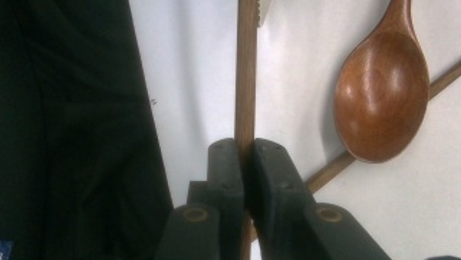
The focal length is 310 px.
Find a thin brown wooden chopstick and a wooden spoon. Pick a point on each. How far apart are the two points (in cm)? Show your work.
Thin brown wooden chopstick: pixel (336, 167), depth ≈ 16.0 cm
Wooden spoon: pixel (382, 84), depth ≈ 14.4 cm
Offset in the image plane ≈ 4.3 cm
Depth offset = 16.0 − 14.4 = 1.6 cm
Straight-line distance = √(offset in the image plane² + depth offset²) = √(4.3² + 1.6²) = 4.6 cm
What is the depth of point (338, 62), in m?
0.16
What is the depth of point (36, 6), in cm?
19.8
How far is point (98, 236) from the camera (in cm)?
19.6
